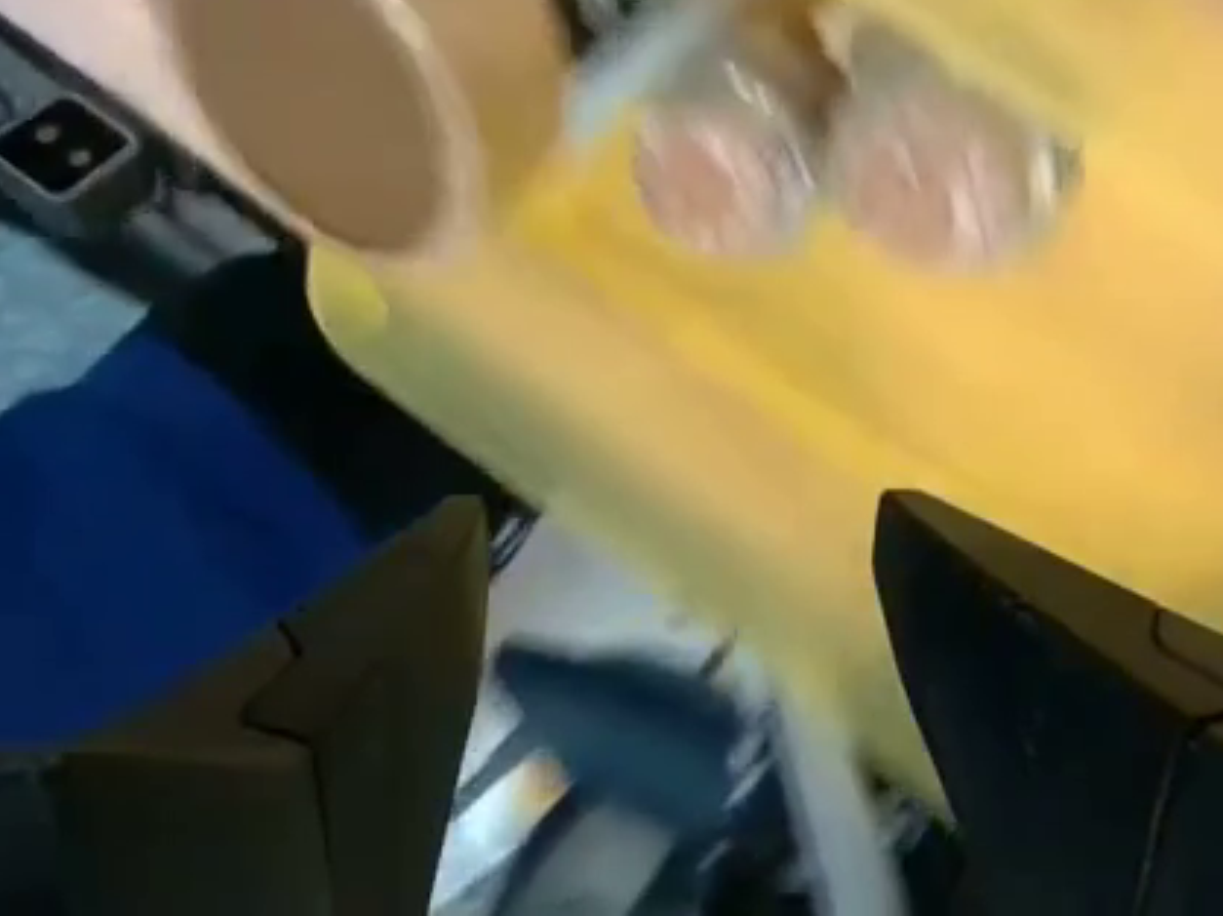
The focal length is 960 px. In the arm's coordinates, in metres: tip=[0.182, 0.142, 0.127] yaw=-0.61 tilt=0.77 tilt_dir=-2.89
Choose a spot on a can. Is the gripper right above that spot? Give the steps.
Can: at (370, 65)
Going straight down, the gripper lands at: (937, 182)
Offset right in the image ≈ -0.064 m
Offset up in the image ≈ 0.026 m
Image right, in the arm's axes = (cos(yaw), sin(yaw)) = (cos(-0.61), sin(-0.61)) = (0.820, -0.573)
Image up, in the arm's axes = (-sin(yaw), cos(yaw)) = (0.573, 0.820)
Move = offset right × image right + offset up × image up = -0.064 × (0.820, -0.573) + 0.026 × (0.573, 0.820) = (-0.038, 0.058) m
Goal = tip + move = (0.182, 0.142) + (-0.038, 0.058) = (0.144, 0.200) m
Distance to move = √((-0.038)² + 0.058²) = 0.069 m
Lined up (within 0.02 m)? 0.069 ≥ 0.02, so no
